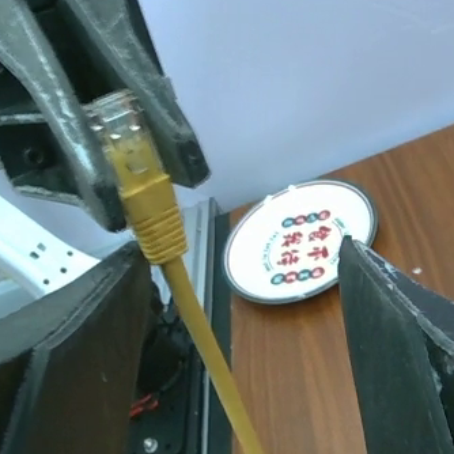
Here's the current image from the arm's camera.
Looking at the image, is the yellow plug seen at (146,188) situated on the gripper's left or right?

The answer is left.

